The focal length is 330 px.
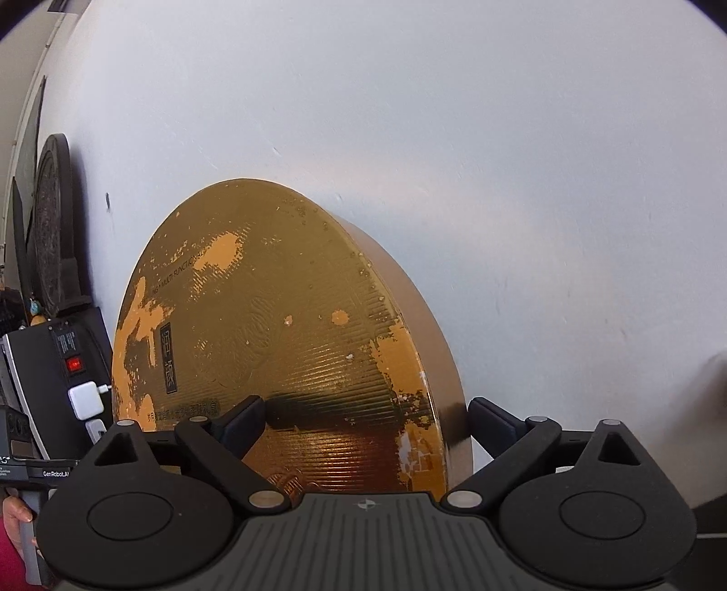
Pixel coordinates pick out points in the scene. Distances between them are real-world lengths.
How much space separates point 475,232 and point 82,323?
1.877ft

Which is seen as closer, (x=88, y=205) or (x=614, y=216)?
(x=614, y=216)

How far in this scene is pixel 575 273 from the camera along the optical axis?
197 mm

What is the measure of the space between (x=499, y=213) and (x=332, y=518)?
21.0 centimetres

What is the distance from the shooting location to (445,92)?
0.646 ft

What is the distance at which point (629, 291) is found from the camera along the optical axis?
18.3cm

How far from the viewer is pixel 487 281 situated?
22.4 centimetres

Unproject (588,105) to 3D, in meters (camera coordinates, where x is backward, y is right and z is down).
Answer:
(-0.160, 0.150, -0.143)

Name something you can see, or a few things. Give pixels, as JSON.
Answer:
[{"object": "dark round disc", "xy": [52, 227]}, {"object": "red switch", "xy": [73, 364]}]

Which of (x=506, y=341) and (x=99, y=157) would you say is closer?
(x=506, y=341)

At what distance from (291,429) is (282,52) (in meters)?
0.301

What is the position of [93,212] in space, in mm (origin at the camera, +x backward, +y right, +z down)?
(-412, -456, -175)

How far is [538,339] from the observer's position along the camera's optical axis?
0.218 meters

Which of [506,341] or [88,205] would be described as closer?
[506,341]

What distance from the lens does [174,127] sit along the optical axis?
0.299 meters

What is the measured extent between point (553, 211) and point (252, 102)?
0.268 meters

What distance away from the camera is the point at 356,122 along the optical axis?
0.227m

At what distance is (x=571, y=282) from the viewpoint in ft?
0.656
